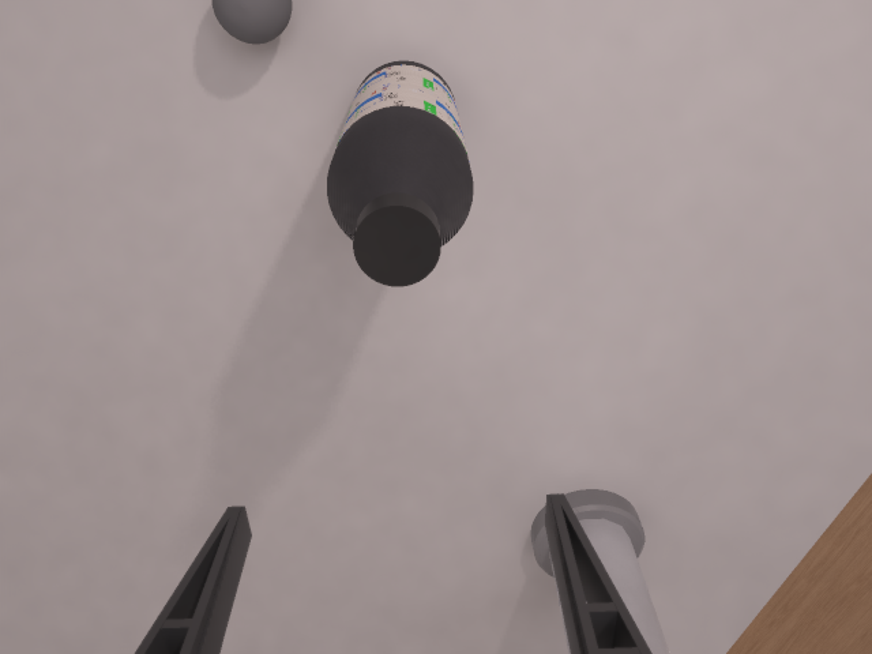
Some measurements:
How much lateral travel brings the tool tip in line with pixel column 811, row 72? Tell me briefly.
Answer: Around 22.8 centimeters right.
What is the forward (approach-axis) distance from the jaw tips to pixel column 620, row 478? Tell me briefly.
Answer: That'd be 30.6 centimeters.
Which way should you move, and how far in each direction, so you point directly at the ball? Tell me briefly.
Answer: That's 7.7 centimeters left and 6.1 centimeters up.
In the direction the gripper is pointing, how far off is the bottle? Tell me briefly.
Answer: 14.5 centimeters along the approach axis.
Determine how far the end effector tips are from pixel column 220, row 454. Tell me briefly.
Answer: 41.9 centimeters from the fingertips.
